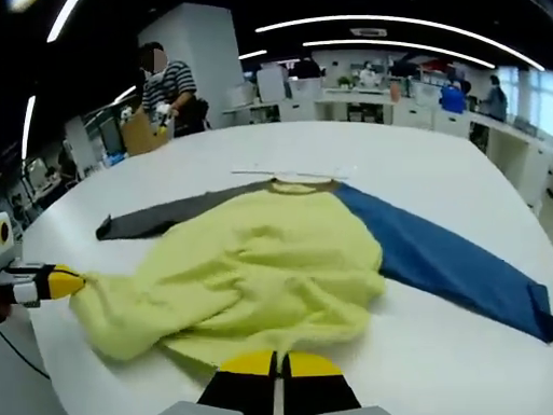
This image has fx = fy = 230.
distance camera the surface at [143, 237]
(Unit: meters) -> About 0.358 m.
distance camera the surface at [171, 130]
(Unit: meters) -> About 1.380 m.
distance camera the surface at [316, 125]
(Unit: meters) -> About 0.873 m.
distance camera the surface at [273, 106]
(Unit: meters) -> About 2.497 m.
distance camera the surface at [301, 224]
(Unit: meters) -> About 0.284 m.
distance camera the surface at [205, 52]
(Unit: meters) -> About 2.521 m.
